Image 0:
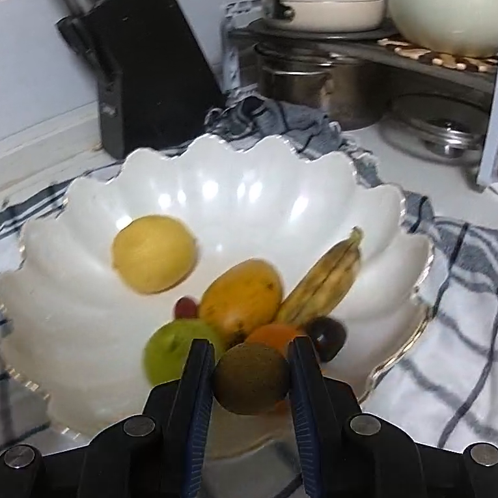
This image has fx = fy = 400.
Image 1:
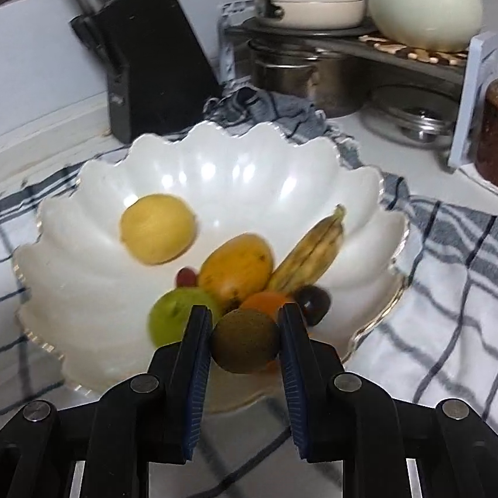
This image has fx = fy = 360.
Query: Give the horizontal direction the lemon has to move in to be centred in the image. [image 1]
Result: Right.
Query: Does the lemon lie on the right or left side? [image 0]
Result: Left.
